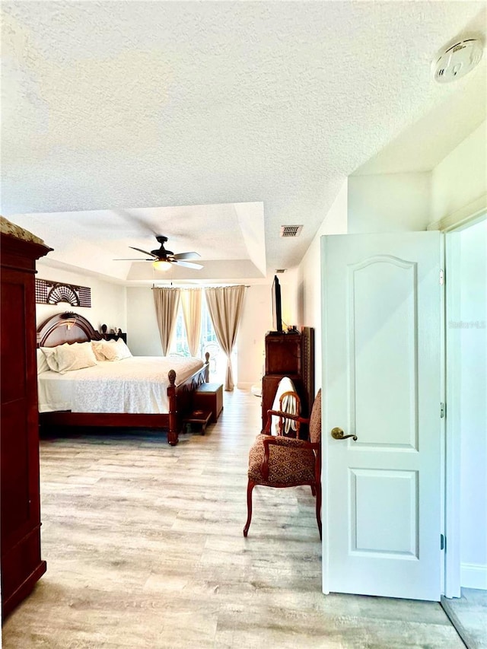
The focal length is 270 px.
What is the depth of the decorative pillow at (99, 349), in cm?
498.4
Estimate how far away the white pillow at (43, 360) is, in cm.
394.5
